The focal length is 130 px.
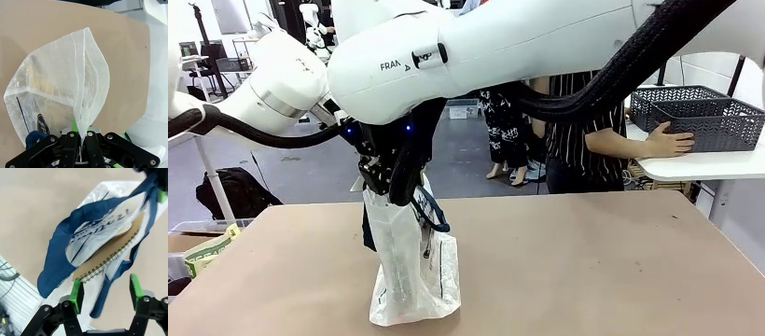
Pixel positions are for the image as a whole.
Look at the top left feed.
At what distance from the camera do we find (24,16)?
25.7 centimetres

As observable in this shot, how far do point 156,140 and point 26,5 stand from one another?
1441 mm

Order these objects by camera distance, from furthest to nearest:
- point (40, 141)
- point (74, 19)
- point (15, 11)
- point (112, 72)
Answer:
1. point (112, 72)
2. point (74, 19)
3. point (15, 11)
4. point (40, 141)

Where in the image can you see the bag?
(63, 95)

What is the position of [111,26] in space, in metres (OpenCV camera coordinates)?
(0.103, -0.219, 0.439)

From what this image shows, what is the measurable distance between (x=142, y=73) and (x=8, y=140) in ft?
2.220

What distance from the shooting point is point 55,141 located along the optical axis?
0.099 metres

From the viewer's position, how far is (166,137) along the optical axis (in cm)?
98.4

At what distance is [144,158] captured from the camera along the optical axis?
73 millimetres

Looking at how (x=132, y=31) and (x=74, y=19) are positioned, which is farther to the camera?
(x=132, y=31)

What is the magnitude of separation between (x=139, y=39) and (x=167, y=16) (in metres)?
0.599

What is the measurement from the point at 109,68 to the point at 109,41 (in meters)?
0.098

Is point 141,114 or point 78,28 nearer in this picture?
point 78,28

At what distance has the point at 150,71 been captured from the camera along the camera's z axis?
103.8cm

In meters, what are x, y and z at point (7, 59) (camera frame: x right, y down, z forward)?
(-0.179, -0.057, 0.255)

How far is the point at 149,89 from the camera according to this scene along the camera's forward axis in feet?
3.503

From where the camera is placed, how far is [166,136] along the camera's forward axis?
38.83 inches

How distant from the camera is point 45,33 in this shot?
300mm
